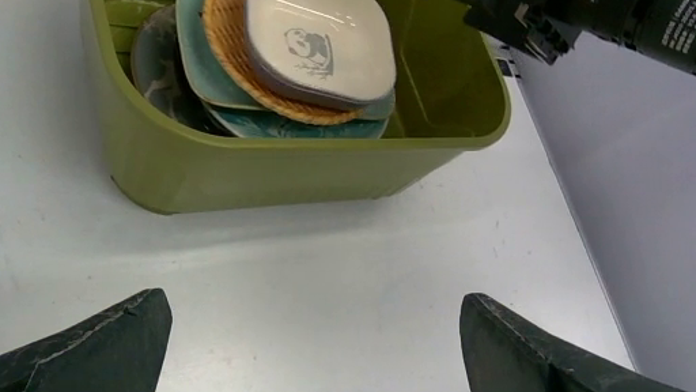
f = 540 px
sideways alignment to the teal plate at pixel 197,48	left 11.0 centimeters
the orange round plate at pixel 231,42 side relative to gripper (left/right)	left
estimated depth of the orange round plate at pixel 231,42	45.5 centimeters
